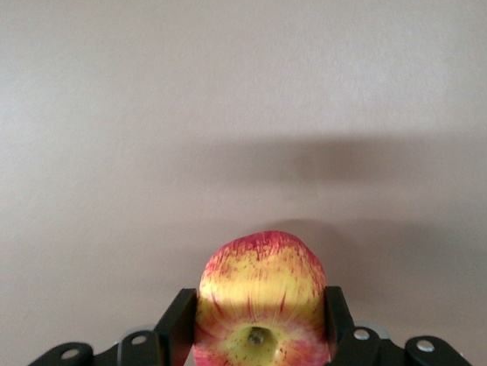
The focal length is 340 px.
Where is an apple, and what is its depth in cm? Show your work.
Location: (259, 322)
Edges: (198, 306), (323, 306)
Apparent span = 323 - 198 = 125 px
Physical span ≈ 5.3 cm
Distance from the camera = focal length * physical span / apparent span = 340 * 5.3 / 125 = 14.4 cm
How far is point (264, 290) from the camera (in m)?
0.139
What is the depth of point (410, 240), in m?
0.214
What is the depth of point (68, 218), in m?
0.253
